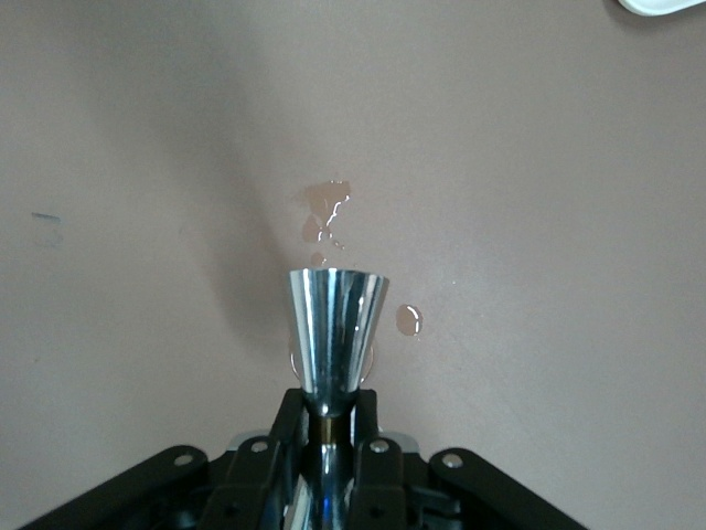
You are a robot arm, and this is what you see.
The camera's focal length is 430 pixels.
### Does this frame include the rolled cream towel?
nope

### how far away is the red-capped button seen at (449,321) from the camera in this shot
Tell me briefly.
I can't answer that: there isn't a red-capped button in the photo.

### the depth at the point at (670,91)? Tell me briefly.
11.9 inches from the camera.

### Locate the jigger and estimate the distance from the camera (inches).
(334,320), 5.3 inches

